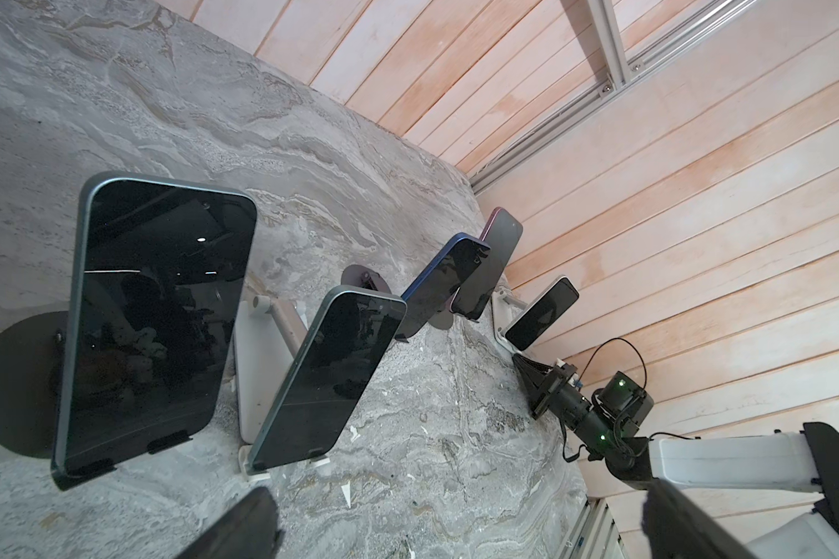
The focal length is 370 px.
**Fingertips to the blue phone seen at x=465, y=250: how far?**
11.6 inches.

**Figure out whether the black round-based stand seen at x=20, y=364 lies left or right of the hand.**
Left.

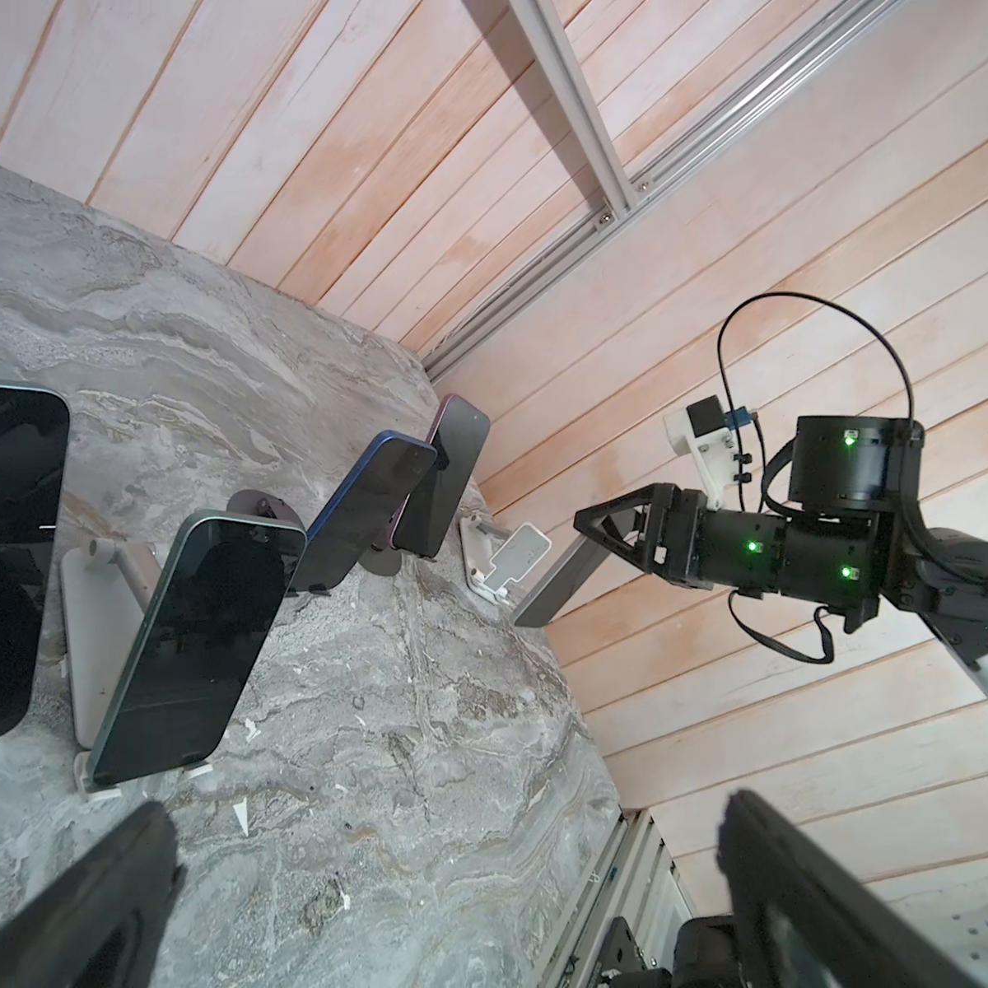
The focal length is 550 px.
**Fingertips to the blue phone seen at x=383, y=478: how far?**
12.6 inches.

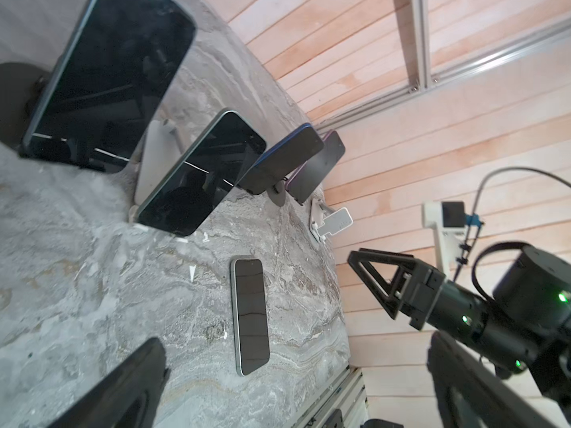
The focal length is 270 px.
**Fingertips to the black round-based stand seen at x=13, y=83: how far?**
11.7 inches.

